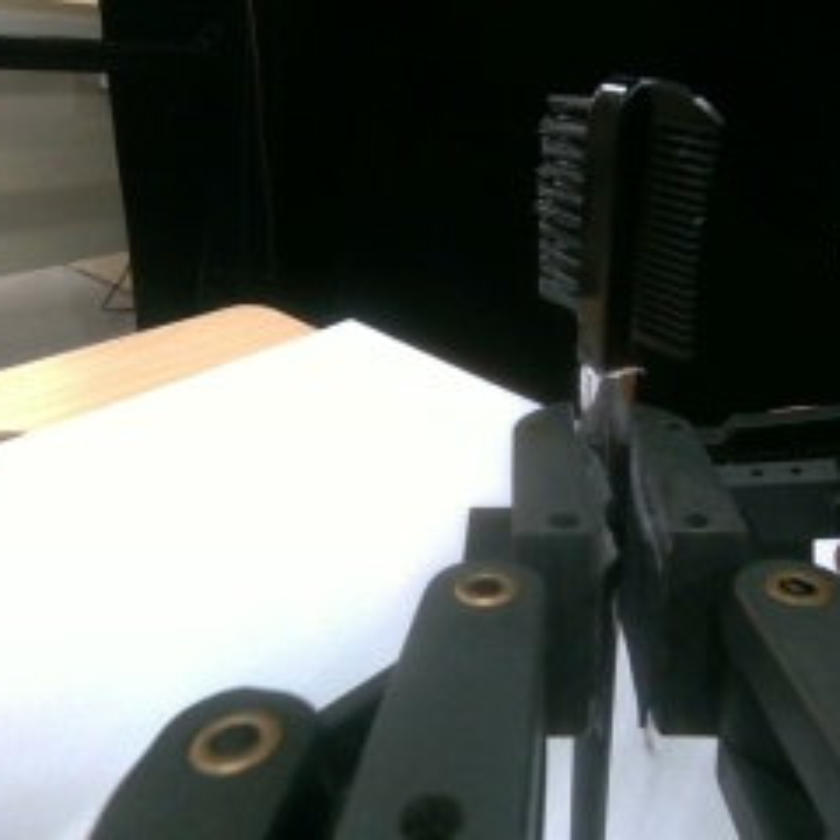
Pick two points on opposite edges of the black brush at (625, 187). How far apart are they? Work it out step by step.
Actual span ≈ 3.4 cm
Endpoints: (607, 369), (636, 77)
Span in pixels = √((636 − 607)² + (369 − 77)²) = 293 px
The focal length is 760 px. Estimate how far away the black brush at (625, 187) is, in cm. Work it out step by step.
Depth = focal length × actual span / span in pixels = 760 × 3.4 / 293 = 8.8 cm
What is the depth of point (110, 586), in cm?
30.7
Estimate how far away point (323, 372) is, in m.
0.497
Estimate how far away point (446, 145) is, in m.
1.158
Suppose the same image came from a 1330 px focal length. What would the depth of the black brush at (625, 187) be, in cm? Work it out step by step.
Depth = focal length × actual span / span in pixels = 1330 × 3.4 / 293 = 15.4 cm
